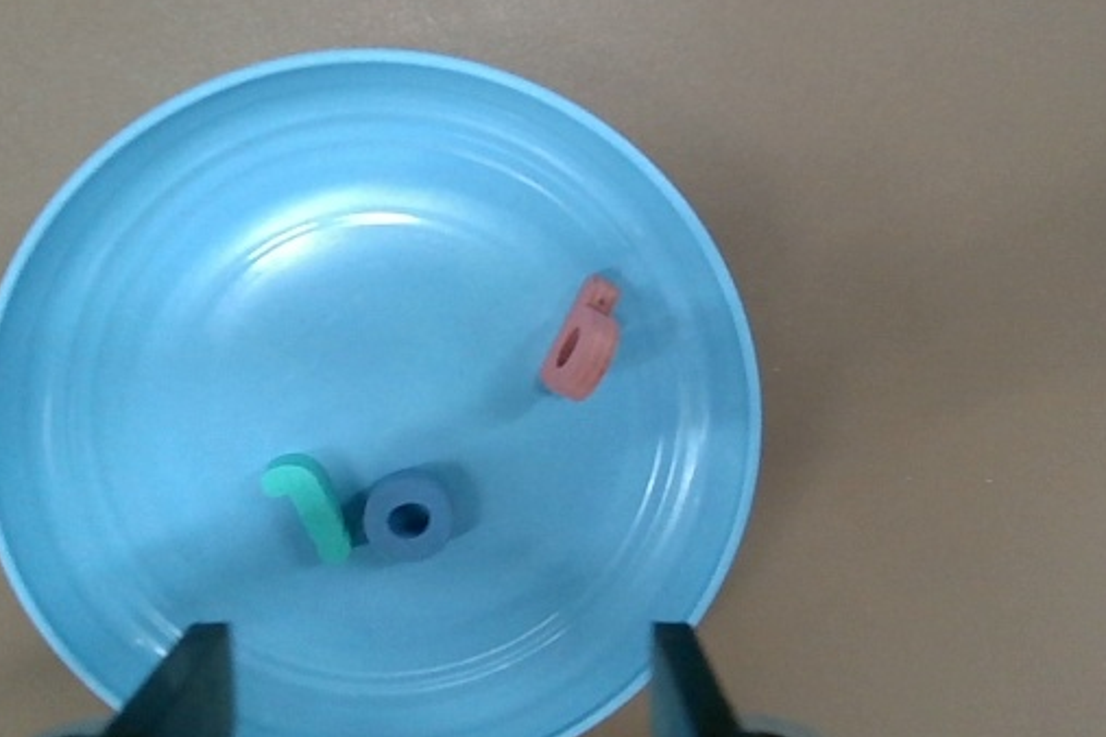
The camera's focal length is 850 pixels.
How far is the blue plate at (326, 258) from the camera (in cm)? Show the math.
True span ≈ 19.4 cm
Opposite edges: (31, 231), (707, 605)
Span in pixels = √((707 − 31)² + (605 − 231)²) = 773 px
Depth = focal length × true span / span in pixels = 850 × 19.4 / 773 = 21.3 cm
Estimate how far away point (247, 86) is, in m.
0.198
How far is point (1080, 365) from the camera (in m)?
0.255
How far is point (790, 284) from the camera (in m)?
0.242
